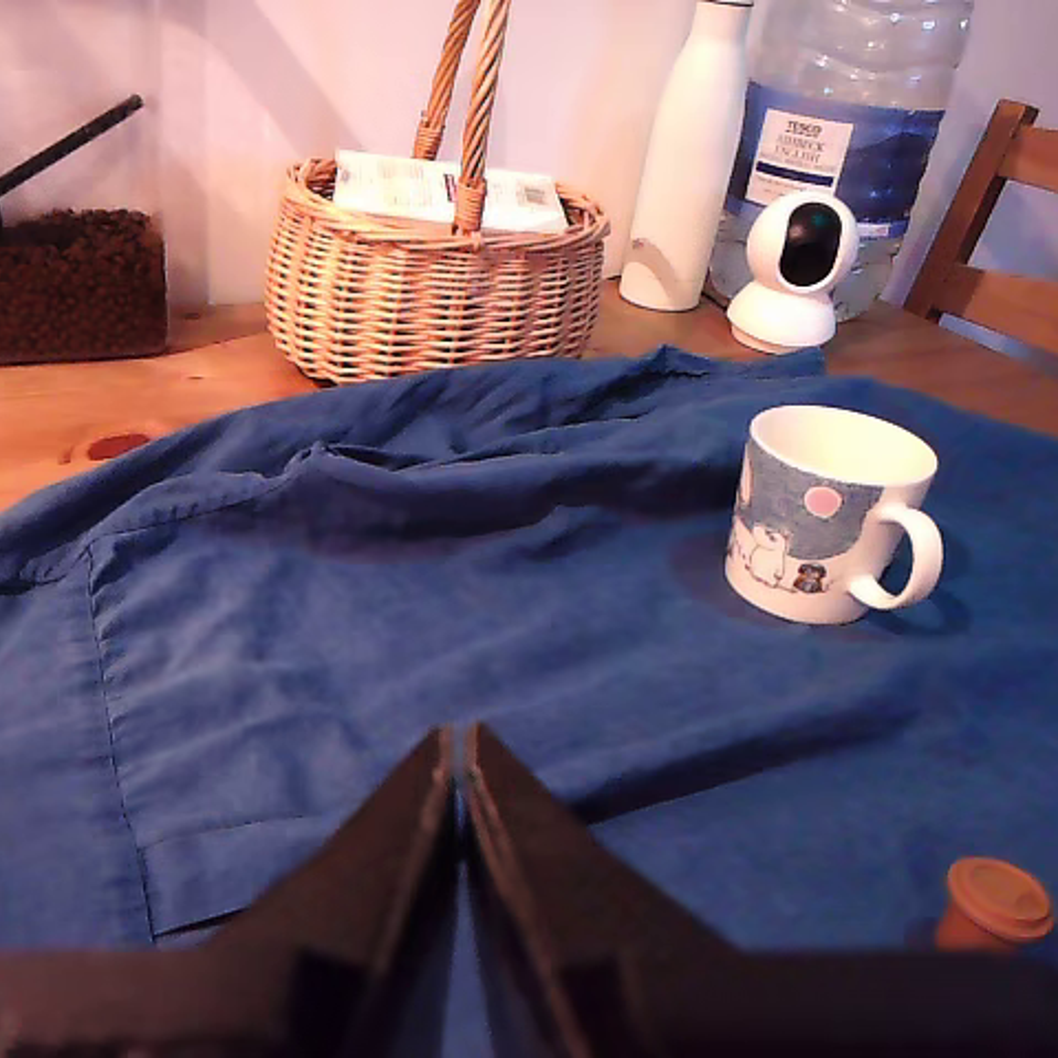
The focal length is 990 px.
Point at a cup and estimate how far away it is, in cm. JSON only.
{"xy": [834, 483], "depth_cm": 43.4}
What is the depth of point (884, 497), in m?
0.434
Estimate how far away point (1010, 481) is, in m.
0.568
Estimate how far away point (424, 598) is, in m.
0.463
